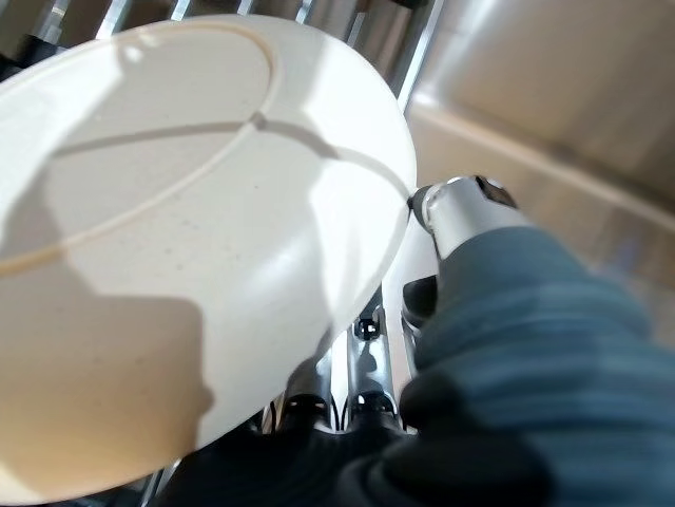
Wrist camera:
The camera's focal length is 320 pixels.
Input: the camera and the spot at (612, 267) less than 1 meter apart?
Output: yes
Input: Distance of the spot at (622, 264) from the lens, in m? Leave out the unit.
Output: 0.422
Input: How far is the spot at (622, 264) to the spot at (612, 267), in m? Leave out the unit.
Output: 0.016
